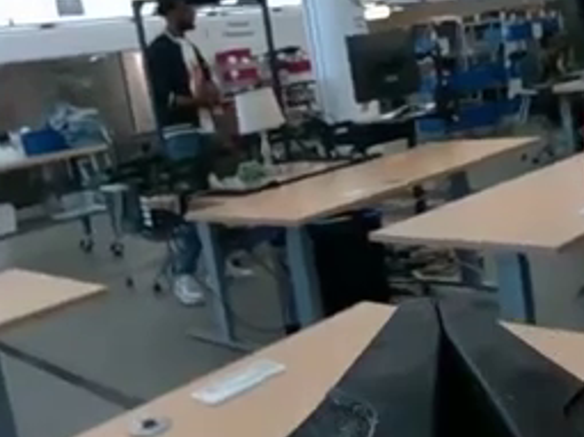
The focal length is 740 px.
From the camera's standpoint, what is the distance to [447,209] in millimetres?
2858

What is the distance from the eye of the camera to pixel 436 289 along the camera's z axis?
3.627 meters

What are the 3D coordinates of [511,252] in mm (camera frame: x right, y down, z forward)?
(674, 104, 2212)

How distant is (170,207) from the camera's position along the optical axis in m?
3.995

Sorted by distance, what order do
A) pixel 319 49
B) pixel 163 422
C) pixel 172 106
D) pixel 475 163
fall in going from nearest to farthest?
pixel 163 422
pixel 475 163
pixel 172 106
pixel 319 49

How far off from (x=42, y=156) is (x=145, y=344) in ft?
7.834

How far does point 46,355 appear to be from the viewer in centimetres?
441.0

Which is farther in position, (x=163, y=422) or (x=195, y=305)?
(x=195, y=305)

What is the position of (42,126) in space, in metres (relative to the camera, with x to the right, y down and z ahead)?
(-1.943, -0.727, 6.075)

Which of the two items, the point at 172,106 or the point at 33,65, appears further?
the point at 33,65

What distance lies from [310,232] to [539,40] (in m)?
3.000

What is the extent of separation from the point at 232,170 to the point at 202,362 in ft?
3.298

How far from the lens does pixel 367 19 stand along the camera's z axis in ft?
18.465

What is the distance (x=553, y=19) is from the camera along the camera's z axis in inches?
210.75

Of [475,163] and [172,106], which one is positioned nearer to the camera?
[475,163]

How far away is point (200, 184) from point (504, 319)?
1912 mm

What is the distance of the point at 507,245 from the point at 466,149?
1.696 m

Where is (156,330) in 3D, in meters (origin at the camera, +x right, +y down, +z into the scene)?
(-0.774, 0.653, 4.468)

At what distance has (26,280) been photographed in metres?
2.923

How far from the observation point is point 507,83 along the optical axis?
530.9 cm

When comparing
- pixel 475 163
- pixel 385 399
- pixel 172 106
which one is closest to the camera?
pixel 385 399

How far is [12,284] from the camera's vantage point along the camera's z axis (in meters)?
2.869

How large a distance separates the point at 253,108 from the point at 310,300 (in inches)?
46.85
